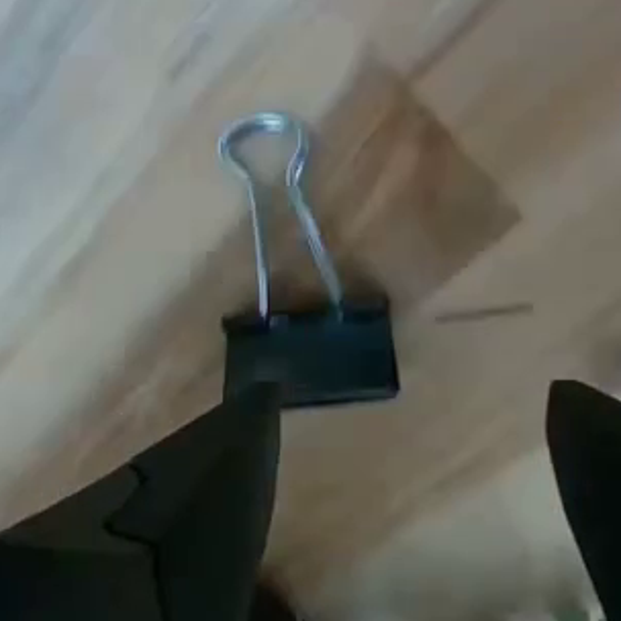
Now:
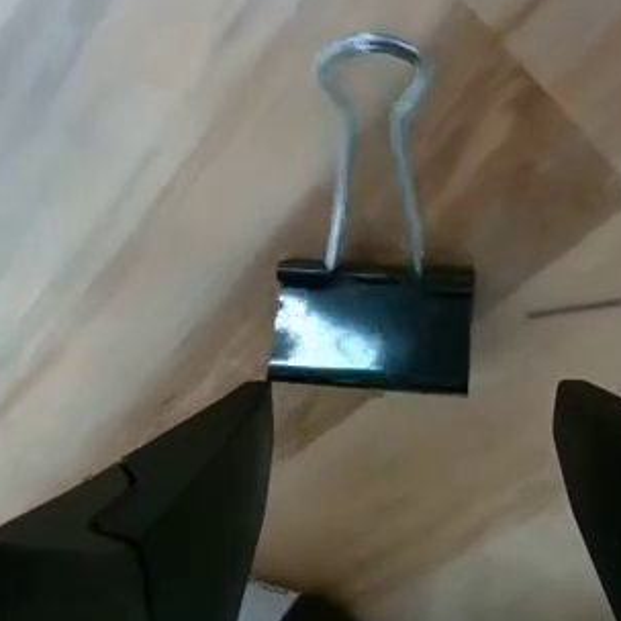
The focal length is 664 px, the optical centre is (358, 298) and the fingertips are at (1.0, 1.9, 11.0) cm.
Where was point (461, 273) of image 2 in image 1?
[376, 298]
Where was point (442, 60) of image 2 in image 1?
[357, 103]
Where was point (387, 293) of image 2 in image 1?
[316, 328]
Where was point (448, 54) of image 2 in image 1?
[364, 97]
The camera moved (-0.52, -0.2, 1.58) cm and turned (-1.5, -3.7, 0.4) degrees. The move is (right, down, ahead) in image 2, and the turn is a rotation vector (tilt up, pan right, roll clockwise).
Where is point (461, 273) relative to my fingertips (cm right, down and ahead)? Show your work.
Same point in image 1: (376, 298)
Lens distortion: small
With the camera's turn undone = (376, 298) rotated by (1.5, 3.7, -0.4) degrees = (419, 280)
Parallax in x = 419 − 461 = -42 px
Pixels from centre = 419 − 358 = 61 px
Depth = (focal length × move right − pixels from centre × move ahead) / parallax = (664 × (-0.52) − 61 × 1.58) / (-42) = (-345.28 − 96.38) / (-42) = -441.66 / (-42) = 10.5 cm
Right of the camera = (x − centre x) × depth / focal length = (461 − 358) × 10.5 / 664 = 1.6 cm
Down from the camera = (y − centre y) × depth / focal length = (273 − 298) × 10.5 / 664 = -0.4 cm
From the fingertips = (right, down, depth) − fingertips = (1.6, -0.4, 10.5) − (1.0, 1.9, 11.0) = (0.6, -2.3, -0.5) cm
If I closed now, would that point be between the fingertips? no
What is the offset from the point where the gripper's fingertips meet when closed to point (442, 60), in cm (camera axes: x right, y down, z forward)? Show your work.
Same point in image 1: (357, 103)
Lens distortion: small
With the camera's turn undone = (357, 103) rotated by (1.5, 3.7, -0.4) degrees = (399, 83)
Parallax in x = 399 − 442 = -43 px
Pixels from centre = 399 − 358 = 41 px
Depth = (focal length × move right − pixels from centre × move ahead) / parallax = (664 × (-0.52) − 41 × 1.58) / (-43) = (-345.28 − 64.78) / (-43) = -410.06 / (-43) = 9.5 cm
Right of the camera = (x − centre x) × depth / focal length = (442 − 358) × 9.5 / 664 = 1.2 cm
Down from the camera = (y − centre y) × depth / focal length = (60 − 298) × 9.5 / 664 = -3.4 cm
From the fingertips = (right, down, depth) − fingertips = (1.2, -3.4, 9.5) − (1.0, 1.9, 11.0) = (0.2, -5.3, -1.5) cm
If I closed now, would that point be between the fingertips? no
